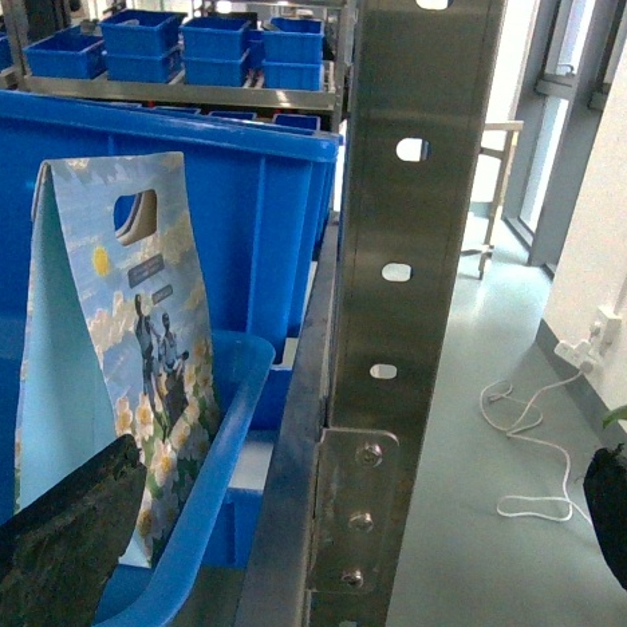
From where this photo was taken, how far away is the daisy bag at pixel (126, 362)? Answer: roughly 209 mm
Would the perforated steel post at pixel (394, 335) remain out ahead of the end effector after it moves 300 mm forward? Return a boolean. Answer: false
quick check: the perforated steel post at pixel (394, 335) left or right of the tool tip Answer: right
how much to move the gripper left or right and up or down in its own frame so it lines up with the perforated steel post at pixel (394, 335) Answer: 22 mm to the right; 50 mm down
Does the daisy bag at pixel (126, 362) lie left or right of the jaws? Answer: left
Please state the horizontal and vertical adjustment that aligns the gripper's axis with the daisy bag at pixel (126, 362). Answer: 86 mm to the left; 44 mm down
